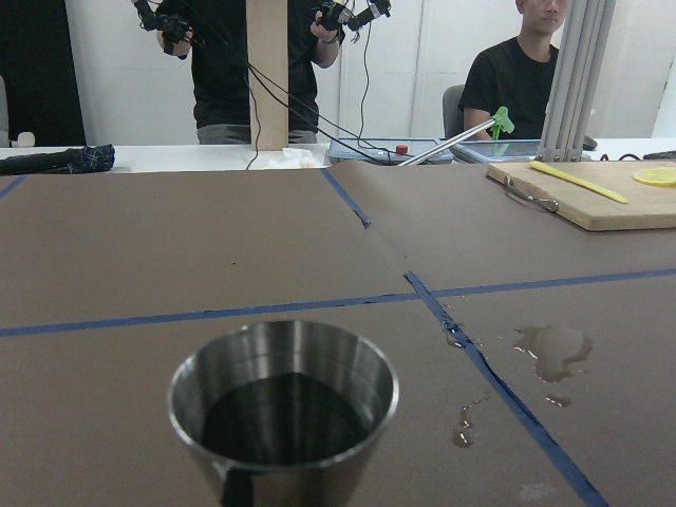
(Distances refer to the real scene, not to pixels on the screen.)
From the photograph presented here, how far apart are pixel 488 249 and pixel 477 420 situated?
24.4 centimetres

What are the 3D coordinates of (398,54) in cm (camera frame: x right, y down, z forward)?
(31.5, -105.8, 257.3)

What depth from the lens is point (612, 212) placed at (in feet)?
1.738

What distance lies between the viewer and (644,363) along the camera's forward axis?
31.3 centimetres

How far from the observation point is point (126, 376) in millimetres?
286

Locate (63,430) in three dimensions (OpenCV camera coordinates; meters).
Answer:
(-0.139, 0.088, 0.247)

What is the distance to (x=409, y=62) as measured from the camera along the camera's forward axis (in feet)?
8.548

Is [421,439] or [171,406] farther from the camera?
[421,439]

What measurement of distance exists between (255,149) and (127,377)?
106.1 cm

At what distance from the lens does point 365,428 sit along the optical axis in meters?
0.118

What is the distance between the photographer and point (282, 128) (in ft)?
4.184

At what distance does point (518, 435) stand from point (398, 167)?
55.7 centimetres

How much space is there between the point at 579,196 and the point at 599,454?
40.5cm

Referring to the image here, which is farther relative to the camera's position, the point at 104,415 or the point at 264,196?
the point at 264,196

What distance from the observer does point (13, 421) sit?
0.823 feet

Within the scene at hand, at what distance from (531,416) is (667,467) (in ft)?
0.211

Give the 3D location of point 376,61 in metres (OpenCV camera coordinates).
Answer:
(0.197, -1.014, 2.560)

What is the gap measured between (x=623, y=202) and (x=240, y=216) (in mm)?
437

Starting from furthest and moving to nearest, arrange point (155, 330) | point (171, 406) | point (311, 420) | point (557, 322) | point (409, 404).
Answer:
point (557, 322), point (155, 330), point (409, 404), point (311, 420), point (171, 406)

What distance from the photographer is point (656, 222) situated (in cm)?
53.6

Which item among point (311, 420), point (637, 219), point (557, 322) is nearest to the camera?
point (311, 420)

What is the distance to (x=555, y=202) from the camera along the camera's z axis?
0.572m

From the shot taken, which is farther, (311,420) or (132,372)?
(132,372)
